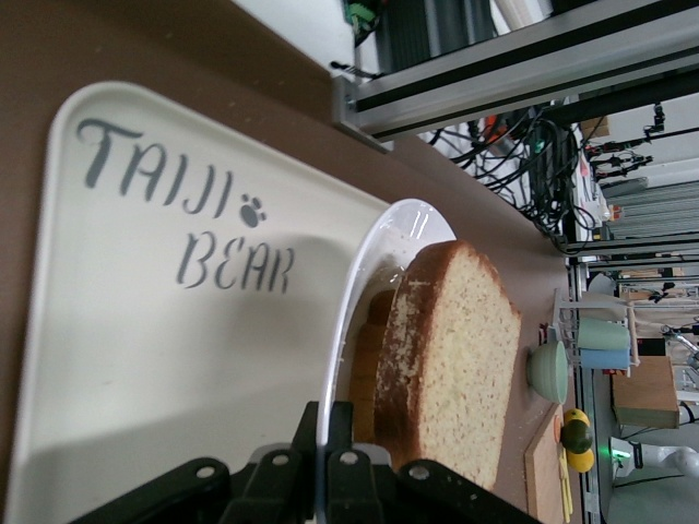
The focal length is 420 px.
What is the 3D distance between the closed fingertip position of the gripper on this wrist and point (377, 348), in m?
0.037

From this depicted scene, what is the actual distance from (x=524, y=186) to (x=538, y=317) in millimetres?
293

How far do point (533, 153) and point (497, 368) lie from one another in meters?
0.740

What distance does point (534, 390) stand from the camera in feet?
2.781

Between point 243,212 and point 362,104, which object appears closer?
point 243,212

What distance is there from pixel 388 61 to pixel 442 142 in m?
0.140

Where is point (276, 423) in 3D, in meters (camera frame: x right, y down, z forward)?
(-0.045, 0.093, 0.252)

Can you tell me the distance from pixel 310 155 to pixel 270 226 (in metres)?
0.071

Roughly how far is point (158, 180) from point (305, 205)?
10.7 centimetres

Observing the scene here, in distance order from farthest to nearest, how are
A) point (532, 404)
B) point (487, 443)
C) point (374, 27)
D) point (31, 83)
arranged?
1. point (532, 404)
2. point (374, 27)
3. point (487, 443)
4. point (31, 83)

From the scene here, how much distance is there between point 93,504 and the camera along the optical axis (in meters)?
0.168

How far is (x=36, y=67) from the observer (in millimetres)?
163

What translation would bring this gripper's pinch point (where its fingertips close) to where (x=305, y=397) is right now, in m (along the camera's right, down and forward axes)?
(-0.021, 0.023, 0.110)

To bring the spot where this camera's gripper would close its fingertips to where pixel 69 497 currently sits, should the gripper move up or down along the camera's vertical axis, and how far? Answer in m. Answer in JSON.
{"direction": "down", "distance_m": 0.026}

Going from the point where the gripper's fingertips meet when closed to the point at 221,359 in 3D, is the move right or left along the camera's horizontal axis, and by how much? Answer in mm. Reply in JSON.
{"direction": "left", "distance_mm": 60}

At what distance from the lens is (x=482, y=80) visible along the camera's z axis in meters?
0.292

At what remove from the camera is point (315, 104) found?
1.019ft

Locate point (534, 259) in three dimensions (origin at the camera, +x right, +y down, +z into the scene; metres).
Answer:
(0.405, -0.017, 0.942)

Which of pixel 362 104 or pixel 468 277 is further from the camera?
pixel 362 104

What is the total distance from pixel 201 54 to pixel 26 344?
0.549 feet

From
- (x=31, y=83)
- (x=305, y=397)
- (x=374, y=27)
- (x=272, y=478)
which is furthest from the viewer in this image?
(x=374, y=27)

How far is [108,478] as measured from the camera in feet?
0.568

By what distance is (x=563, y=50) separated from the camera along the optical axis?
26.2 centimetres

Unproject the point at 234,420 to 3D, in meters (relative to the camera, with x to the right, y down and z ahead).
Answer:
(-0.064, 0.083, 0.227)

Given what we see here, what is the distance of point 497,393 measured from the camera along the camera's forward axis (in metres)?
0.229

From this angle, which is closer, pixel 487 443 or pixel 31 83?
pixel 31 83

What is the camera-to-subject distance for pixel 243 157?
247 mm
